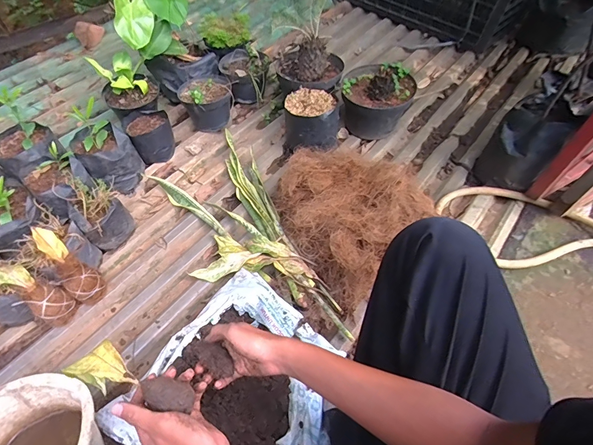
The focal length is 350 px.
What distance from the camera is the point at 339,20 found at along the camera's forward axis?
5.334ft

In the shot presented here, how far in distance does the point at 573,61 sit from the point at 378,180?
1.176 m

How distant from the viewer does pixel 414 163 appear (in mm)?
1031

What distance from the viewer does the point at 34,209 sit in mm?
785

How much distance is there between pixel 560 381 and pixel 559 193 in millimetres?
522

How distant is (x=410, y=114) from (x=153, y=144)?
84.9cm

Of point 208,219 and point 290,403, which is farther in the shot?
point 208,219

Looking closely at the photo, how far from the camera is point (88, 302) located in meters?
0.758

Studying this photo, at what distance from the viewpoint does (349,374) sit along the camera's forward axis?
1.395ft

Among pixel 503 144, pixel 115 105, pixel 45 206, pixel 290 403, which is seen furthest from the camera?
pixel 115 105

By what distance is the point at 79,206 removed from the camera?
2.658ft

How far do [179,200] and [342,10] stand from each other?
4.281ft

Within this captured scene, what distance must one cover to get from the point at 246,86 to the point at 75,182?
0.626m

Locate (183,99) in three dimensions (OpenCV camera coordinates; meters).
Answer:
(-0.346, -0.375, 1.035)

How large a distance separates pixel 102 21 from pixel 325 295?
1.656 meters

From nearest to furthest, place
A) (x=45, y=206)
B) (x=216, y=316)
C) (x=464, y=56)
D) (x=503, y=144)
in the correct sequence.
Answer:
(x=216, y=316) → (x=45, y=206) → (x=503, y=144) → (x=464, y=56)

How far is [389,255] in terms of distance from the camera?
0.480m

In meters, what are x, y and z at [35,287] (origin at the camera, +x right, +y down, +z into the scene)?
(-0.545, 0.136, 0.680)

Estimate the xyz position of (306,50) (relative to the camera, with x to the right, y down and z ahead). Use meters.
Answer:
(0.027, -0.506, 1.034)

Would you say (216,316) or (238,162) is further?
(238,162)

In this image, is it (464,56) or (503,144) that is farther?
(464,56)

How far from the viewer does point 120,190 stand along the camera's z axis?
0.929m

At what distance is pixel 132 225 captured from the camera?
2.950 feet
